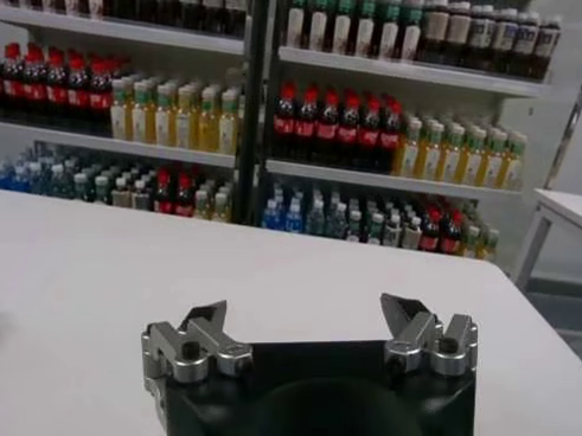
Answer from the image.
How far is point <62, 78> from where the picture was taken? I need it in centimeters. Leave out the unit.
128

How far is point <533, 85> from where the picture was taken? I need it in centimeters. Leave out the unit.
123

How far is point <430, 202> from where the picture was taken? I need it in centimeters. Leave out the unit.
151

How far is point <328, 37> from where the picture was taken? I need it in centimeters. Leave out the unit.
124

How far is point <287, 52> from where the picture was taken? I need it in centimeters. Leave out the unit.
119

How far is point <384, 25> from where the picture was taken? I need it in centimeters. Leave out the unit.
121

